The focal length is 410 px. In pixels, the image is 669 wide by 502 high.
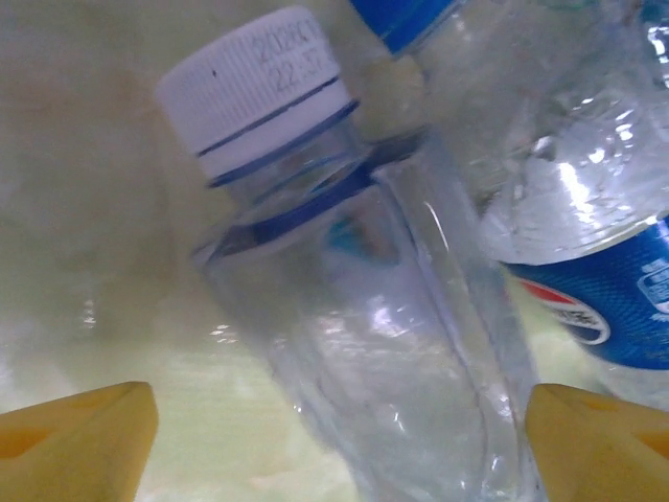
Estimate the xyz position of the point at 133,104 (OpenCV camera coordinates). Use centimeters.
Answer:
(-4.8, -3.5, 9.7)

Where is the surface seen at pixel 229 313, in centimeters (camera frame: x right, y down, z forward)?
(-3.0, 1.8, 11.6)

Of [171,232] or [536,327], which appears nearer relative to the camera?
[171,232]

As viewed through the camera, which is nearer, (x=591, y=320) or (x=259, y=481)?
(x=591, y=320)

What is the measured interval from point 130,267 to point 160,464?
0.063 meters

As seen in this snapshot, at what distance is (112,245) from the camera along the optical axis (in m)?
0.104

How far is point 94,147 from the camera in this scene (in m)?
0.098

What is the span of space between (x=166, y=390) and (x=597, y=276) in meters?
0.115

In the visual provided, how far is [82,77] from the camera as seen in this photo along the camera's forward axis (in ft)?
0.307

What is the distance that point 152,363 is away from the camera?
11.5 centimetres

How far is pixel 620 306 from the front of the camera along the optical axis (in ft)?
0.297

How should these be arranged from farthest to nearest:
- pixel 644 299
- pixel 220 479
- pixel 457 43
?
pixel 220 479
pixel 457 43
pixel 644 299

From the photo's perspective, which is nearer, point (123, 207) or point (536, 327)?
point (123, 207)

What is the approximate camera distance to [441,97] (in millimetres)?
112

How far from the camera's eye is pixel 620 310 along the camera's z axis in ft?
0.298

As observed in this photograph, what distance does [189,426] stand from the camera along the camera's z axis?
123mm

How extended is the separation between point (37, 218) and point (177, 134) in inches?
1.55

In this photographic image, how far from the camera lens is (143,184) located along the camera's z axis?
0.336 feet

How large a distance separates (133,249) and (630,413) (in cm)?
11.4

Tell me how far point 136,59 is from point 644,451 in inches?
4.90

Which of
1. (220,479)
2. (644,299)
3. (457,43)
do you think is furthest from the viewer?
(220,479)

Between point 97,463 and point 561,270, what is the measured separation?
0.334 feet

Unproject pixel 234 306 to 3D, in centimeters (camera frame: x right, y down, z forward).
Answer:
(-2.8, 1.6, 11.4)
